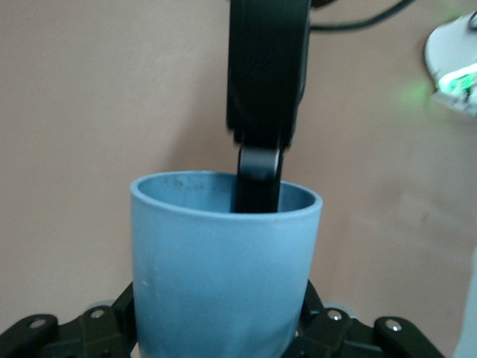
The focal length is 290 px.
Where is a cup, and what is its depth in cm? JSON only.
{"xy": [220, 274], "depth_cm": 9.3}
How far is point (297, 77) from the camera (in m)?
0.12
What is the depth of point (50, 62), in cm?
44.0
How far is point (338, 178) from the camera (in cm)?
56.9
